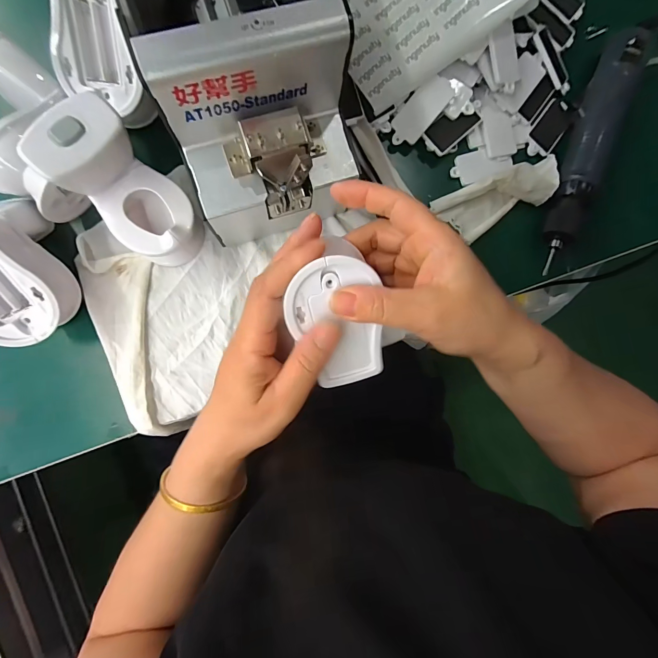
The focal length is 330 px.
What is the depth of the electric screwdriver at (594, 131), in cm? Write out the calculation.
Edges: (636, 25), (542, 276)
Actual size across the line of sight: about 27.6 cm
Apparent size = sqrt((636 - 542)^2 + (276 - 25)^2) = 268 px
Depth = focal length * actual size / apparent size = 330 * 27.6 / 268 = 34.0 cm
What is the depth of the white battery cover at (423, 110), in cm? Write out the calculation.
Edges: (447, 79), (393, 143)
Actual size across the line of sight: about 8.4 cm
Apparent size = sqrt((447 - 393)^2 + (143 - 79)^2) = 84 px
Depth = focal length * actual size / apparent size = 330 * 8.4 / 84 = 33.0 cm
